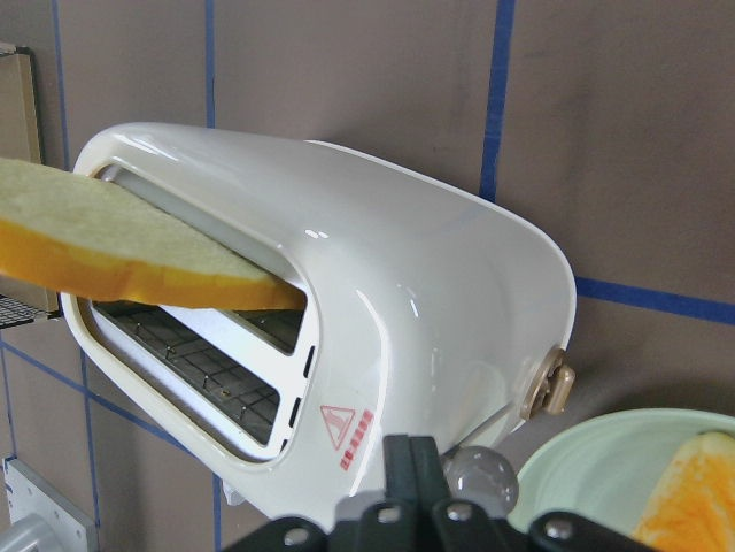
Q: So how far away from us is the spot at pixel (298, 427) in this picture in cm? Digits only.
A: 19.3
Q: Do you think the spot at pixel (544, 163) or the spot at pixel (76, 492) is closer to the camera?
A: spot at pixel (544, 163)
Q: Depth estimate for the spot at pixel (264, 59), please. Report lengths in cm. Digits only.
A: 39.2
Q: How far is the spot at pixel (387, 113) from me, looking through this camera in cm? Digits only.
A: 34.0
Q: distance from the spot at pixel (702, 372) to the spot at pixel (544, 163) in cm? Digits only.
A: 13.1
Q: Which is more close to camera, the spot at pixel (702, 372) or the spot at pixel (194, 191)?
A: spot at pixel (194, 191)
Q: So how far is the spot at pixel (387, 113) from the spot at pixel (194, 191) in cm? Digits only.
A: 16.8
